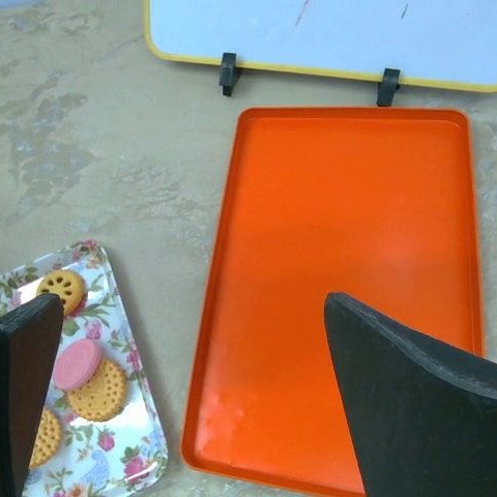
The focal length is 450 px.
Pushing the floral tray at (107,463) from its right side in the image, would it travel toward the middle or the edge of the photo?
the edge
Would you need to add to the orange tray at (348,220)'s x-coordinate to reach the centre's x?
no
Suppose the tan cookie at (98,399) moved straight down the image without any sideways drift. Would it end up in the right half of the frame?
no
